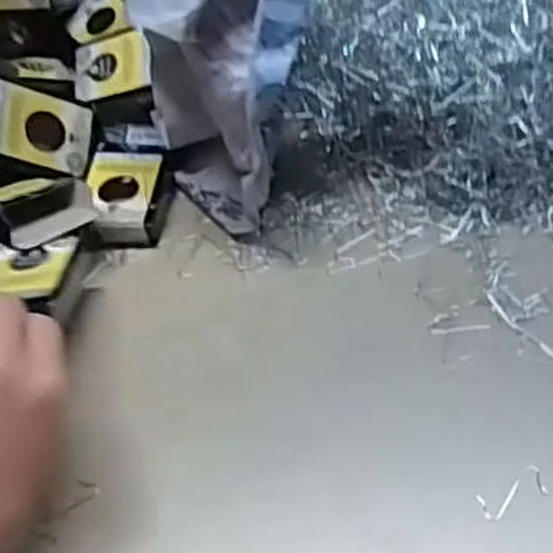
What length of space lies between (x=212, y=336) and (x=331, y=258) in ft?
0.300

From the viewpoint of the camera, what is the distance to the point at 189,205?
1.759 feet

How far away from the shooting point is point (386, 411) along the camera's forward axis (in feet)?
1.332

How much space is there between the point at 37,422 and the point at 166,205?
0.674 feet

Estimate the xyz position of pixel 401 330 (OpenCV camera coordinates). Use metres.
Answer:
(0.071, 0.031, 0.439)

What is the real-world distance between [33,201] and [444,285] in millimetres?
256

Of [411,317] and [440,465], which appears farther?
[411,317]

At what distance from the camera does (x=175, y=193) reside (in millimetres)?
542

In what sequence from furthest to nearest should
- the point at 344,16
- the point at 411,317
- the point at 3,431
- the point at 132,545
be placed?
the point at 344,16 → the point at 411,317 → the point at 132,545 → the point at 3,431

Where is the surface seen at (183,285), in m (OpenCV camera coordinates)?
(-0.056, 0.006, 0.485)

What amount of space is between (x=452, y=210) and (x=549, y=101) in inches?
3.31

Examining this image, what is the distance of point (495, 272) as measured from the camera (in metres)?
0.449

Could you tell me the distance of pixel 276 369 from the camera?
42.8cm

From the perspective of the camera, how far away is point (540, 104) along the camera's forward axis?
0.452 metres

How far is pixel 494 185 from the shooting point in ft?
1.556

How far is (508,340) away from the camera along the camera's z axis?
1.383ft

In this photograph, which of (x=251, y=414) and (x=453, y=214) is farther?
(x=453, y=214)

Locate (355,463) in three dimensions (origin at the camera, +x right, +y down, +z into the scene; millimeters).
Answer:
(40, 95, 388)

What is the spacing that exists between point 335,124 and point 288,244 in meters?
0.079

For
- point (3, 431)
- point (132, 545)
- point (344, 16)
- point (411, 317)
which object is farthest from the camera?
point (344, 16)

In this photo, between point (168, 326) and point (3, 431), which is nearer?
point (3, 431)

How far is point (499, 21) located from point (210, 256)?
0.718ft

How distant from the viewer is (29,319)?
0.377 meters
